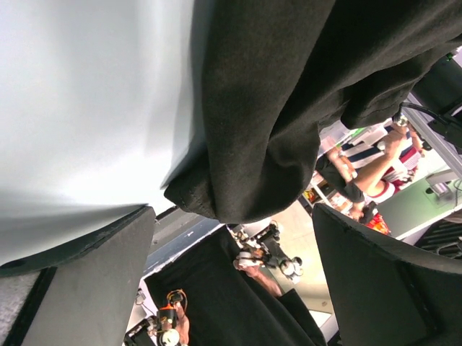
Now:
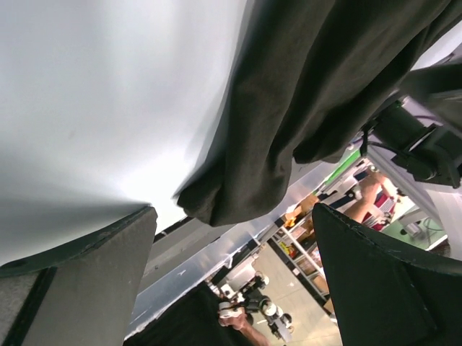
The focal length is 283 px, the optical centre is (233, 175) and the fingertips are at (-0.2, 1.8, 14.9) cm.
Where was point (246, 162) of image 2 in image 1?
[234, 167]
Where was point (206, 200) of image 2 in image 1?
[191, 196]
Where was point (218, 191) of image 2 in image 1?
[206, 187]
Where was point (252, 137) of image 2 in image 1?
[234, 141]
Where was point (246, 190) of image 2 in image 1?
[243, 192]
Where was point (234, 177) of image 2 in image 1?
[222, 183]
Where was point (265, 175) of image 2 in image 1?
[270, 169]
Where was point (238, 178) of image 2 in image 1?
[227, 185]
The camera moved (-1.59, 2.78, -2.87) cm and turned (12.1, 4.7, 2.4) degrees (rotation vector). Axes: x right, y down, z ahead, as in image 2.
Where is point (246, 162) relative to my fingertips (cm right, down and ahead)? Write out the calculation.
Match in image 1: (234, 167)
Lens distortion: small
Corrected for the turn = (234, 167) rotated by (-12.1, -4.7, -2.4) degrees = (211, 228)
Shift in y = 228 - 162 = 66 px
Pixels from centre = 228 - 175 = 53 px
Depth = (focal length * move down - pixels from centre * move ahead) / shift = (283 * 2.78 - 53 * (-2.87)) / 66 = (786.74 - (-152.11)) / 66 = 938.85 / 66 = 14.2 cm
Right of the camera = (x - centre x) * depth / focal length = (246 - 233) * 14.2 / 283 = 0.7 cm
Down from the camera = (y - centre y) * depth / focal length = (162 - 175) * 14.2 / 283 = -0.7 cm
Offset = (right, down, depth) - fingertips = (0.7, -0.7, 14.2) - (-0.2, 1.8, 14.9) = (0.9, -2.5, -0.7) cm
Between the fingers? no
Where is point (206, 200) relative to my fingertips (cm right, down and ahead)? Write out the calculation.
Match in image 1: (191, 196)
Lens distortion: small
Corrected for the turn = (191, 196) rotated by (-12.1, -4.7, -2.4) degrees = (167, 261)
Shift in y = 261 - 200 = 61 px
Pixels from centre = 261 - 175 = 86 px
Depth = (focal length * move down - pixels from centre * move ahead) / shift = (283 * 2.78 - 86 * (-2.87)) / 61 = (786.74 - (-246.82)) / 61 = 1033.56 / 61 = 16.9 cm
Right of the camera = (x - centre x) * depth / focal length = (206 - 233) * 16.9 / 283 = -1.6 cm
Down from the camera = (y - centre y) * depth / focal length = (200 - 175) * 16.9 / 283 = 1.5 cm
Offset = (right, down, depth) - fingertips = (-1.6, 1.5, 16.9) - (-0.2, 1.8, 14.9) = (-1.4, -0.3, 2.0) cm
Between the fingers? maybe
